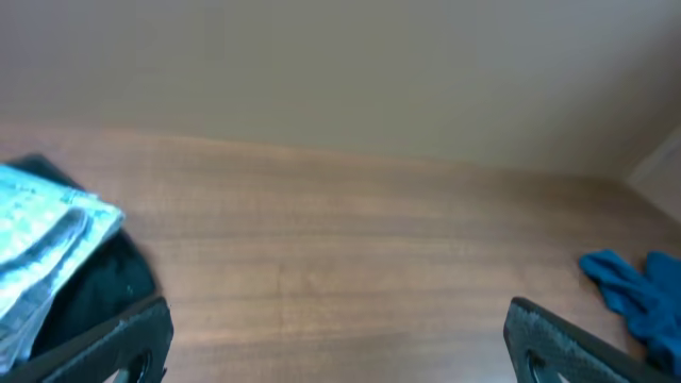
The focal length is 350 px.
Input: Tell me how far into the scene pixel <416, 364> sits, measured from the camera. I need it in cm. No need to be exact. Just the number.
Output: 38
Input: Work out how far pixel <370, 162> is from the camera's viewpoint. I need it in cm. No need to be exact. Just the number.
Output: 67
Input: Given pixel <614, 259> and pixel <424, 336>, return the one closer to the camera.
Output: pixel <424, 336>
